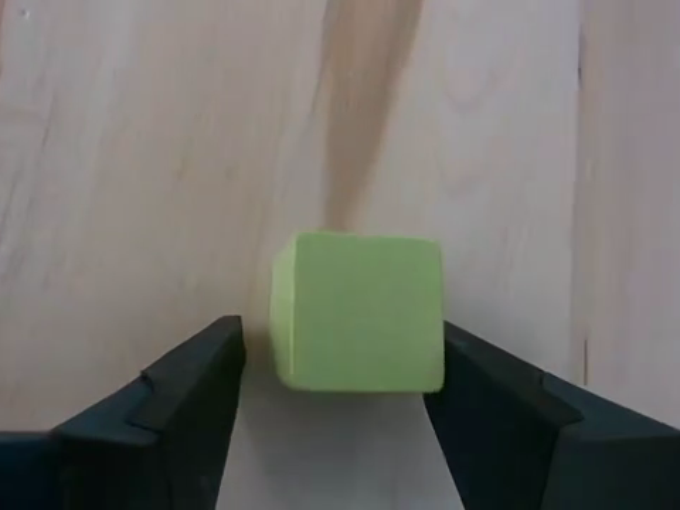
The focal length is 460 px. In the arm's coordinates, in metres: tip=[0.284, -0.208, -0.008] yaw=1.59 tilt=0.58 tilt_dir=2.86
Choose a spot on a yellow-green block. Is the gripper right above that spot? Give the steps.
Yellow-green block: pixel (359, 312)
Going straight down, the gripper lands at: (333, 339)
Offset right in the picture ≈ -0.002 m
Offset up in the picture ≈ 0.004 m
Picture right, in the arm's axes = (cos(yaw), sin(yaw)) = (cos(1.59), sin(1.59)) = (-0.019, 1.000)
Picture up, in the arm's axes = (-sin(yaw), cos(yaw)) = (-1.000, -0.019)
Move = offset right · picture right + offset up · picture up = -0.002 · (-0.019, 1.000) + 0.004 · (-1.000, -0.019) = (-0.004, -0.002) m
Target = tip + move = (0.284, -0.208) + (-0.004, -0.002) = (0.280, -0.210) m
Length of the move = √((-0.004)² + (-0.002)²) = 0.004 m
Lined up (within 0.02 m)? 0.004 < 0.02, so yes
